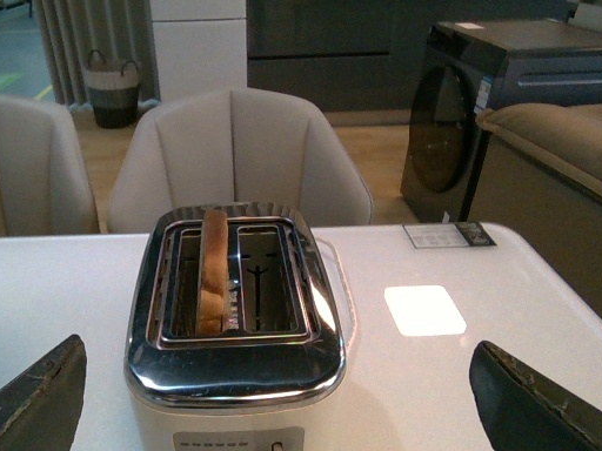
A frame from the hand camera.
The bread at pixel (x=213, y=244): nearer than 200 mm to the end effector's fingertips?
no
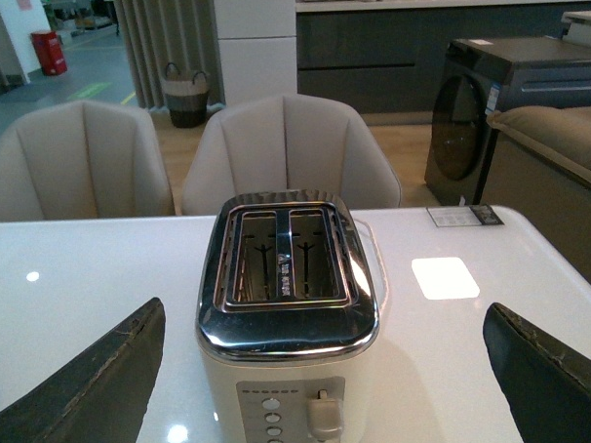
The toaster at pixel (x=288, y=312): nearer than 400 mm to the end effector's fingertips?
yes
